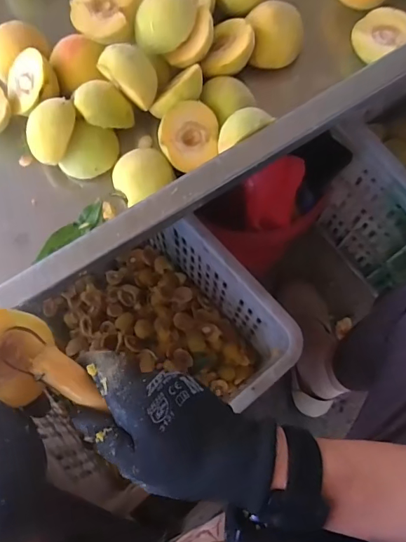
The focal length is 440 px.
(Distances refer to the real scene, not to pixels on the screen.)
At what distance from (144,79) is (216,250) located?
0.207 metres

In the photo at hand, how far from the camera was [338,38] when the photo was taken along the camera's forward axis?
0.505 meters

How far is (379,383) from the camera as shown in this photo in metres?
0.419

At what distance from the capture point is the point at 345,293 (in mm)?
807

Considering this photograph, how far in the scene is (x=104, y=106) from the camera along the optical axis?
42.3cm

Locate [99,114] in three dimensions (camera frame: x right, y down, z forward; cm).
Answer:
(-9.6, -13.8, 42.3)

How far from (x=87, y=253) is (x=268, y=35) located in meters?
0.283

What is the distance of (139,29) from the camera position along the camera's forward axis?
446mm

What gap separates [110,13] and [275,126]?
18.8 centimetres

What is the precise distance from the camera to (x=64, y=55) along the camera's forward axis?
45.0 centimetres

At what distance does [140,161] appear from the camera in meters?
0.421

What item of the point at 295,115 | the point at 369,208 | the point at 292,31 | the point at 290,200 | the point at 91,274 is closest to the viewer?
the point at 295,115

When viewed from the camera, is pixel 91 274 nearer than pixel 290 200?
No

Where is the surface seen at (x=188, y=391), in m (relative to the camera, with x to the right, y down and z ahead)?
(-0.010, 0.082, 0.282)

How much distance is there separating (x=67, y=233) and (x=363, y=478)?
0.328 meters

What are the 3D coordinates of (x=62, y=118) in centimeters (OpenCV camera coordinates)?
(-12.9, -13.3, 41.6)

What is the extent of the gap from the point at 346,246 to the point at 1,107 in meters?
0.584

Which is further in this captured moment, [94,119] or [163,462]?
[94,119]

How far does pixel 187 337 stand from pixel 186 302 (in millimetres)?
62

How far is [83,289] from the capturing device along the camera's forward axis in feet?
2.553

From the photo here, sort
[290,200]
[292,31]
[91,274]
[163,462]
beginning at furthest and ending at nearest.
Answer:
[91,274] > [290,200] > [292,31] > [163,462]

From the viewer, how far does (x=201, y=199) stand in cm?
39.3

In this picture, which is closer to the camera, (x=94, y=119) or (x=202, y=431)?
(x=202, y=431)
